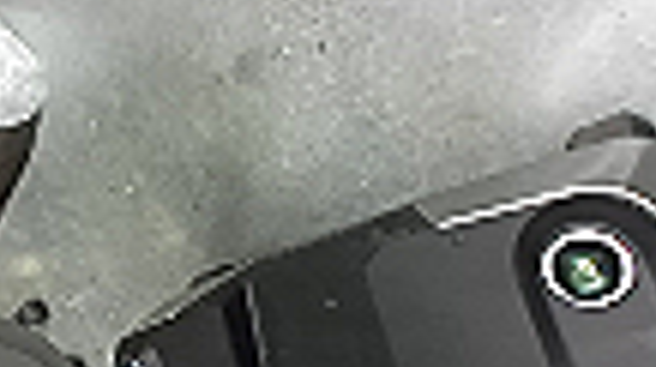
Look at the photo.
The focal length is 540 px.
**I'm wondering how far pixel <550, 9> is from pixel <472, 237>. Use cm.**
32.7cm

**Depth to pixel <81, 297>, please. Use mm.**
1183mm

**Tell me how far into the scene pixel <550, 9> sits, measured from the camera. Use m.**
0.610m

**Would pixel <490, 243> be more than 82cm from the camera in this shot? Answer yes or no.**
no

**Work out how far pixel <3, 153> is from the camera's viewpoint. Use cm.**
44.1cm

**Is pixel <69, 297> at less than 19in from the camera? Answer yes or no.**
no

